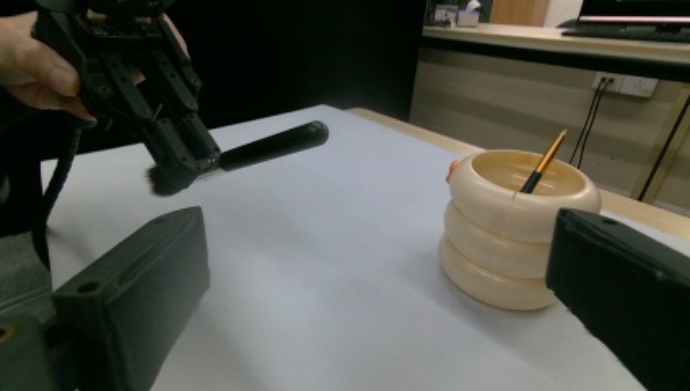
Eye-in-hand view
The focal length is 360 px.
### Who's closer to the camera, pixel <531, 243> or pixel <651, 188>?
pixel <531, 243>

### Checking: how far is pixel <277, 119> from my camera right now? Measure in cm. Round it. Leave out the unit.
67

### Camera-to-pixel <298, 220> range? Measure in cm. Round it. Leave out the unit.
38

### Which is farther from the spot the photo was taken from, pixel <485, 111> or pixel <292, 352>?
pixel <485, 111>

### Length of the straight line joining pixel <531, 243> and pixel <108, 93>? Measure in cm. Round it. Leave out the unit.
28

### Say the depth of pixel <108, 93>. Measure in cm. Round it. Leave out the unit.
20

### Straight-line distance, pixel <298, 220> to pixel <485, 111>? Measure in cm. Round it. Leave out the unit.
146

